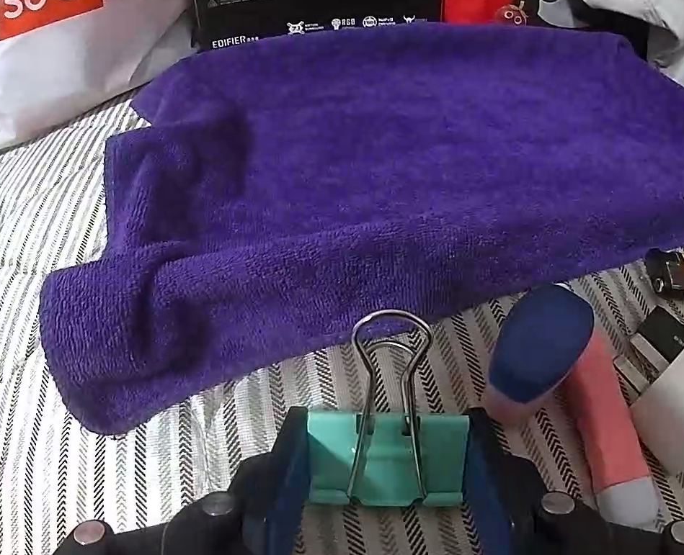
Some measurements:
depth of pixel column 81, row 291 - 11 cm
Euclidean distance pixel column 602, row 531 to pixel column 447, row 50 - 30 cm
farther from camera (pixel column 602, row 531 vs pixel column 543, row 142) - pixel column 543, row 142
